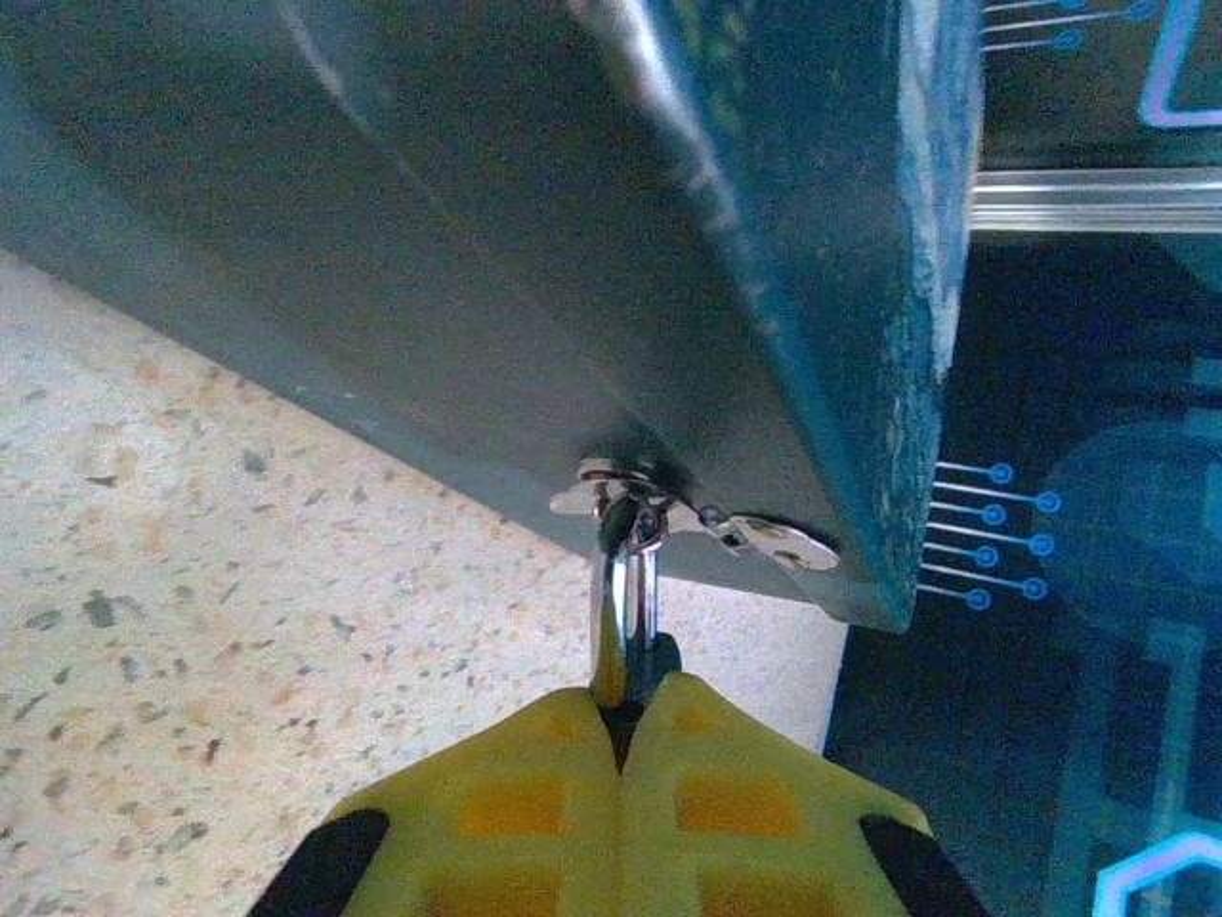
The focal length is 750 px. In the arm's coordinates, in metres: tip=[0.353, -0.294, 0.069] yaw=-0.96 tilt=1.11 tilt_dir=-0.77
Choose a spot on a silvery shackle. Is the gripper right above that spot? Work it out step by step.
Silvery shackle: pixel (640, 583)
Going straight down, the gripper lands at: (304, 623)
Error right in the picture ≈ 0.002 m
Error up in the picture ≈ 0.019 m
Picture right, in the arm's axes = (cos(yaw), sin(yaw)) = (cos(-0.96), sin(-0.96)) = (0.574, -0.819)
Picture up, in the arm's axes = (-sin(yaw), cos(yaw)) = (0.819, 0.574)
Move = error right · picture right + error up · picture up = 0.002 · (0.574, -0.819) + 0.019 · (0.819, 0.574) = (0.017, 0.009) m
Goal = tip + move = (0.353, -0.294) + (0.017, 0.009) = (0.370, -0.285) m
Length of the move = √(0.017² + 0.009²) = 0.019 m
Lined up (within 0.02 m)? 0.019 < 0.02, so yes
